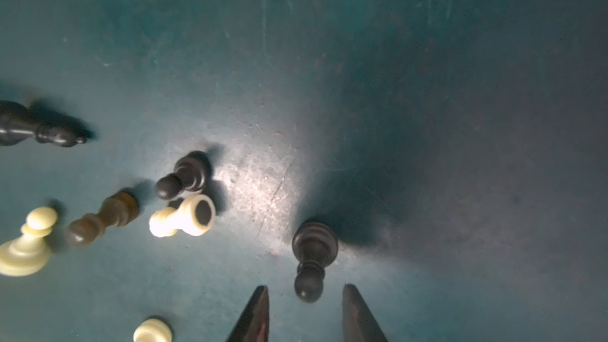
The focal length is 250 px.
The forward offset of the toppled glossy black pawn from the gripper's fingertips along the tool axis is 1.5 centimetres.
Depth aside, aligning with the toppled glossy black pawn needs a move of 0.6 centimetres to the right and 1.0 centimetres up.
